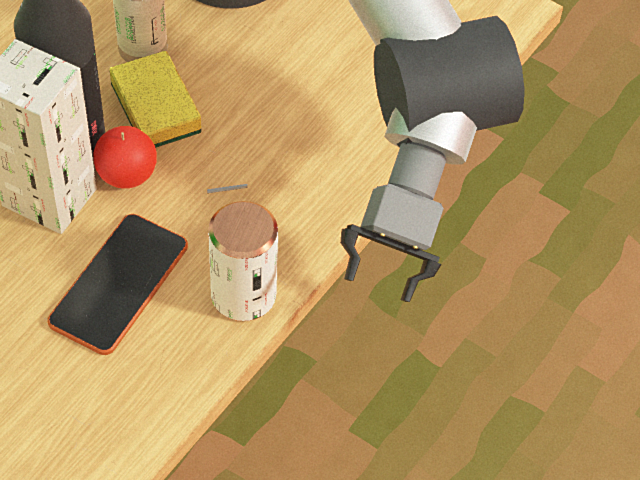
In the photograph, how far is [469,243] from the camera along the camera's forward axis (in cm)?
251.0

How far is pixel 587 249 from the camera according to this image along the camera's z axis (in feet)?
8.241

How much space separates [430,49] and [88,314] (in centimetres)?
42.9

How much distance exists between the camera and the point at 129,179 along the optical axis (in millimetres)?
1591

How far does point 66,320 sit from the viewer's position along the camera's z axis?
1523mm

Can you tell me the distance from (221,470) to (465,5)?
835 millimetres

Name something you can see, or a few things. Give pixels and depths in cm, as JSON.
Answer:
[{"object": "sponge", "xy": [156, 98], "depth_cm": 166.2}, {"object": "box", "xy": [43, 137], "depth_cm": 145.6}]

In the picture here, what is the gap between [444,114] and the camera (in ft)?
4.690

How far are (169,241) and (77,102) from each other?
0.181 meters

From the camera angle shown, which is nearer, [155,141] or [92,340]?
[92,340]

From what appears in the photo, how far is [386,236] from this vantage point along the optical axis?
144.2cm

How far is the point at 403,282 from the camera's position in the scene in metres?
2.462

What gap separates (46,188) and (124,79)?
20.0 cm

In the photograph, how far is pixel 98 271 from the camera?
1.557 meters

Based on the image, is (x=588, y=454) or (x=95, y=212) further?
(x=588, y=454)

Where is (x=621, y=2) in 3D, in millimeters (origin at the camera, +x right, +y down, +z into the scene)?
(555, -437, 2826)

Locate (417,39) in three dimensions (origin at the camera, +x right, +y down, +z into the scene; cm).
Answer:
(9.1, -18.7, 143.6)
